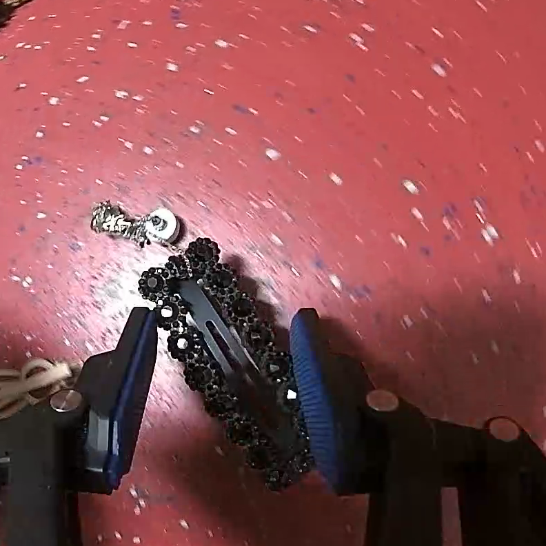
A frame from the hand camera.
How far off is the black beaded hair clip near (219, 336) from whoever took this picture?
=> about 12.1 centimeters
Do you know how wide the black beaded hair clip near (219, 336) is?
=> about 2.8 centimeters
